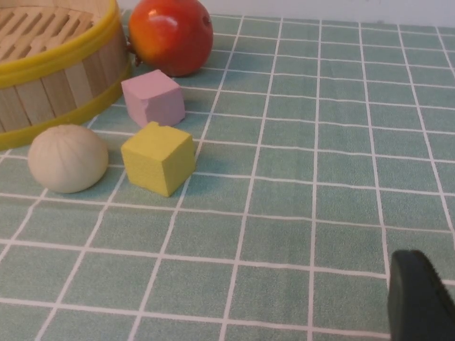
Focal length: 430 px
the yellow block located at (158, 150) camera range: 29.3 centimeters.
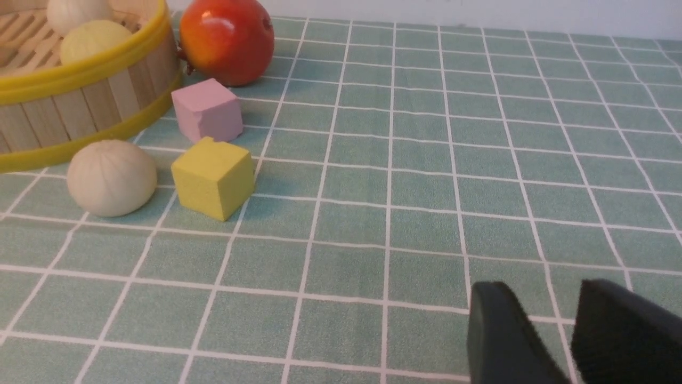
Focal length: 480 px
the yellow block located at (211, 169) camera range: 29.3 centimeters.
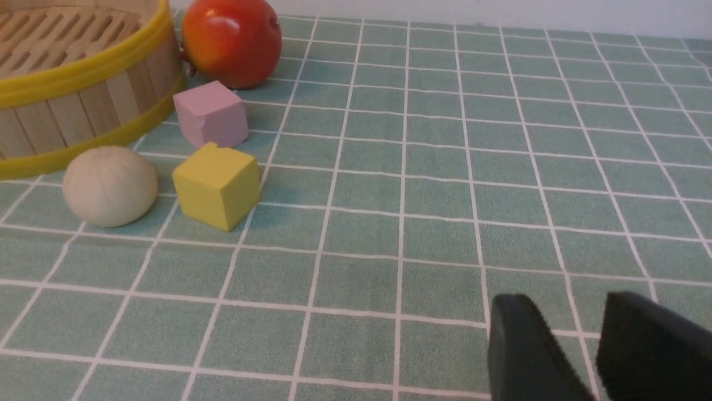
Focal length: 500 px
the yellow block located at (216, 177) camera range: 29.1 centimeters.
